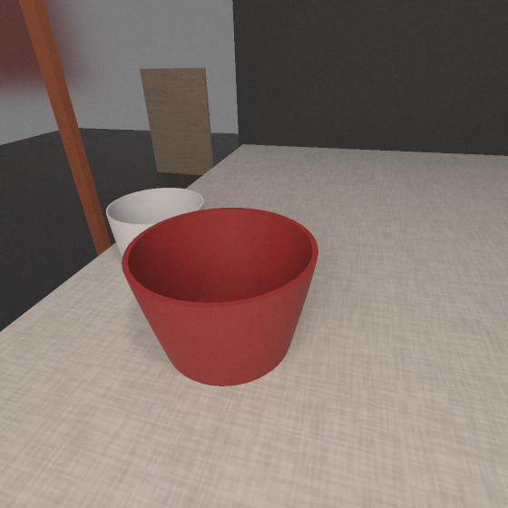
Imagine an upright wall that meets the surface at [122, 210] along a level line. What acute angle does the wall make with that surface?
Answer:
4 deg.
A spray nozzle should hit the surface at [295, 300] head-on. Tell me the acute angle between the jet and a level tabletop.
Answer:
10 deg.
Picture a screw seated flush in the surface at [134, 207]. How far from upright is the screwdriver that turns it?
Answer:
86 deg.
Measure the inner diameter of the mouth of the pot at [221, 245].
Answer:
131 mm.
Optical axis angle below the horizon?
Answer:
31 deg.
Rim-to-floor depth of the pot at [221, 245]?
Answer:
82 mm.
